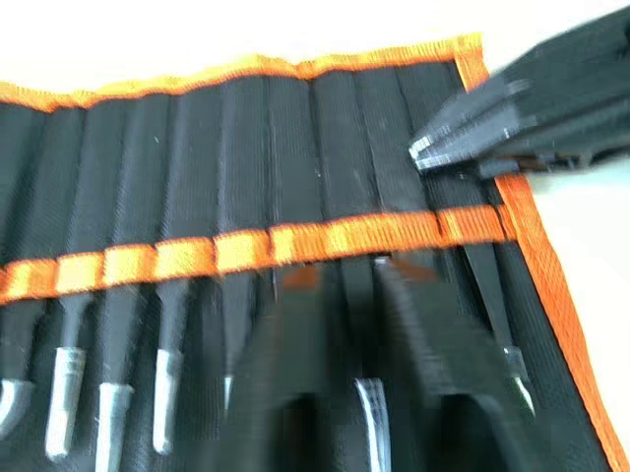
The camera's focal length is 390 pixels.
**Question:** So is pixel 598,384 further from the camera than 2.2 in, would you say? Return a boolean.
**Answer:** True

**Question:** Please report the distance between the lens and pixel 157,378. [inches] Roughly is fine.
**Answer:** The camera is 4 in from pixel 157,378.

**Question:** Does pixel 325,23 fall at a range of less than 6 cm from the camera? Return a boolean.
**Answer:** False

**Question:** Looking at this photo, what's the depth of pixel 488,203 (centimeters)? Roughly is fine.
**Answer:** I'd say 11 cm.

